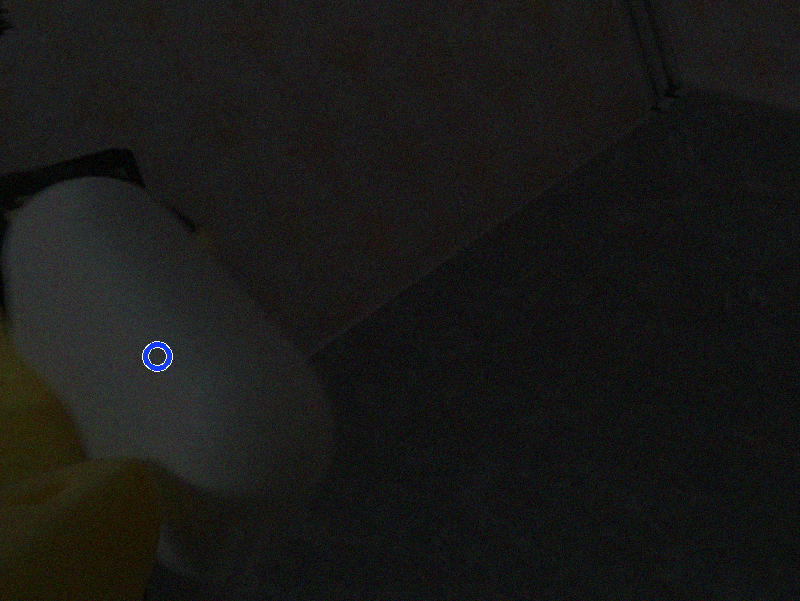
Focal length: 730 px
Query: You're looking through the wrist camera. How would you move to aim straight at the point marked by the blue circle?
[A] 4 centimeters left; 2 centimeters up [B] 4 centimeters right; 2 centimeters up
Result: A
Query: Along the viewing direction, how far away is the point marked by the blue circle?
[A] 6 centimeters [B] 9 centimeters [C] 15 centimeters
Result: B
